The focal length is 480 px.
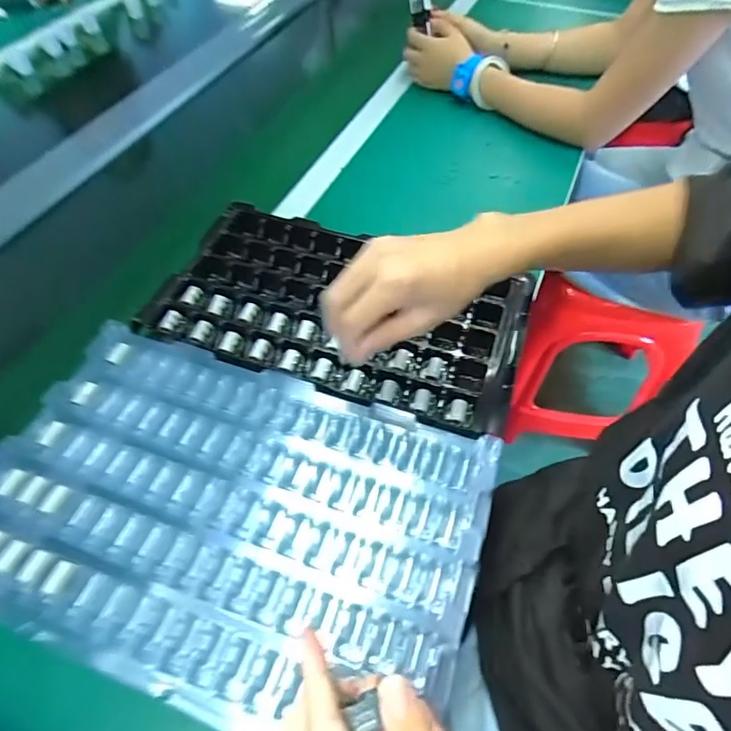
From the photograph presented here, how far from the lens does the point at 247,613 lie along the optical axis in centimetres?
32.6

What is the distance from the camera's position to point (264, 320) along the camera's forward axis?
0.49 m

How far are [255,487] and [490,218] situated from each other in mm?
267

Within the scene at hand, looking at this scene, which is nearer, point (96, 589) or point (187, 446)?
point (96, 589)

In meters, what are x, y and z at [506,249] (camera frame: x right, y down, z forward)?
(0.100, -0.082, 0.341)

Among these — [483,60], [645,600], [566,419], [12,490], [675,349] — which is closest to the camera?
[645,600]

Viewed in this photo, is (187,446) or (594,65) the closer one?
(187,446)

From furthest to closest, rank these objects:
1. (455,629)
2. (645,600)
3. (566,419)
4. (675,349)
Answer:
1. (566,419)
2. (675,349)
3. (455,629)
4. (645,600)

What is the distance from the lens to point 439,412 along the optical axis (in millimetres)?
428

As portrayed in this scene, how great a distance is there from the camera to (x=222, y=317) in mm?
479

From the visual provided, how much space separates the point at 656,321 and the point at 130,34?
1524mm

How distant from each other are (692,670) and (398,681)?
0.414ft

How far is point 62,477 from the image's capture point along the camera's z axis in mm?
367

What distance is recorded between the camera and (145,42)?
4.751 ft

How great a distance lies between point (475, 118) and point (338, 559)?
666 millimetres

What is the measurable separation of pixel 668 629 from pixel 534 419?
2.905 feet

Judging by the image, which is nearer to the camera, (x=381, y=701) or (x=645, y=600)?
(x=381, y=701)

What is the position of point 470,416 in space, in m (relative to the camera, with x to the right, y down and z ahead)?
(0.090, 0.044, 0.416)

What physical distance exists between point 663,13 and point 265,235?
49.3 cm

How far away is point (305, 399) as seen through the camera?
0.41 m

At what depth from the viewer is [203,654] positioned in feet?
1.02

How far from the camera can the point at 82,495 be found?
14.10 inches

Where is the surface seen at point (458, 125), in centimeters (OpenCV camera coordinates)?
(13.6, -35.2, 70.5)
